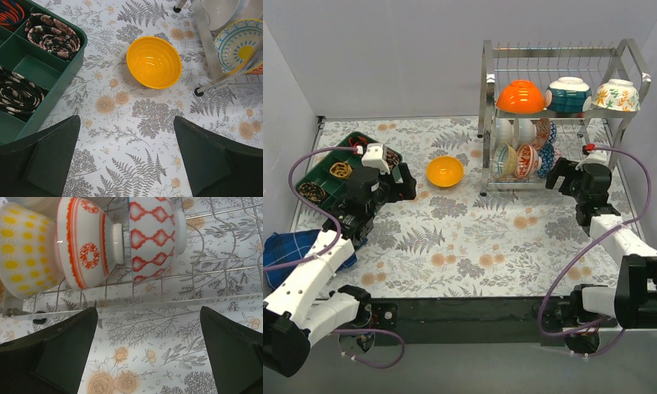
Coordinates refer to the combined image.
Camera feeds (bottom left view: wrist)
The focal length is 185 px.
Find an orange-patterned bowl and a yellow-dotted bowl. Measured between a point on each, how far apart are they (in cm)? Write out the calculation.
Orange-patterned bowl: pixel (84, 243), depth ≈ 18.1 cm
Yellow-dotted bowl: pixel (23, 253), depth ≈ 19.2 cm
Gap in the image plane ≈ 6.9 cm
Depth gap = 19.2 - 18.1 = 1.1 cm
Total distance = sqrt(gap in the image plane^2 + depth gap^2) = sqrt(6.9^2 + 1.1^2) = 7.0 cm
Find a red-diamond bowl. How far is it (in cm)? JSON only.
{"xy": [152, 229], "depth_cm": 15.9}
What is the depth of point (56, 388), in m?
0.09
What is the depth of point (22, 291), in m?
0.21
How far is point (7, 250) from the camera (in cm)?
18.5
